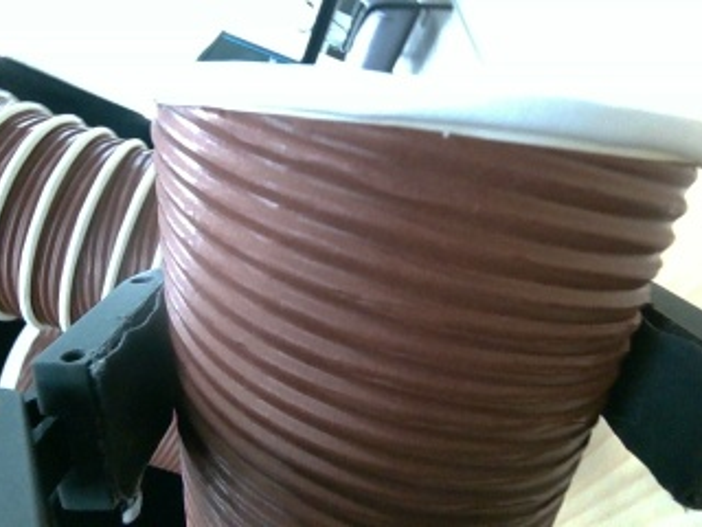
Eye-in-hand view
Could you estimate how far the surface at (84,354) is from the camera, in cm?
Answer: 6.4 cm
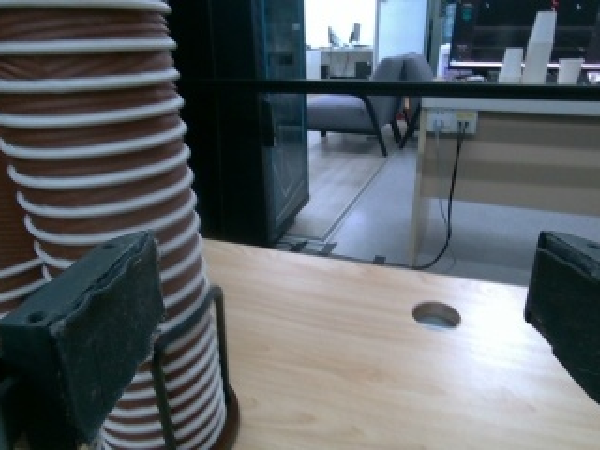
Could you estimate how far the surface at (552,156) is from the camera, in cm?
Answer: 143.1 cm
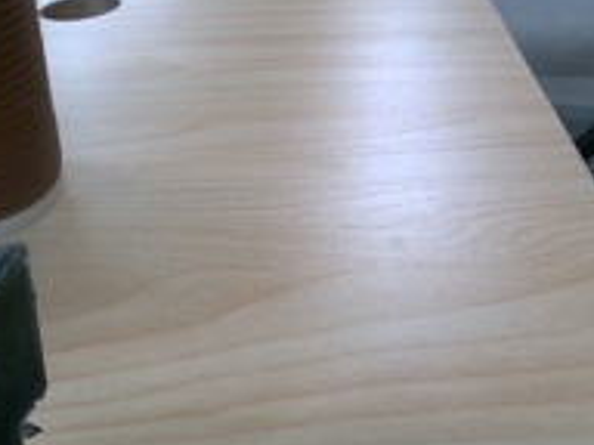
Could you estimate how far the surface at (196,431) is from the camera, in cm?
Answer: 15.9 cm
